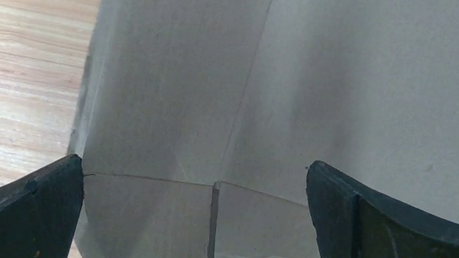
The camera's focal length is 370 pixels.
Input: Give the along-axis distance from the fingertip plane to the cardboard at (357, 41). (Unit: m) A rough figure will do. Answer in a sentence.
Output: Counting only the direction the gripper points, the cardboard at (357, 41) is ahead of the jaw tips by 0.05 metres.
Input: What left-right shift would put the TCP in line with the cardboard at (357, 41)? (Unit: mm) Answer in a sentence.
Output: The sideways correction needed to align the end effector with the cardboard at (357, 41) is 69 millimetres right.
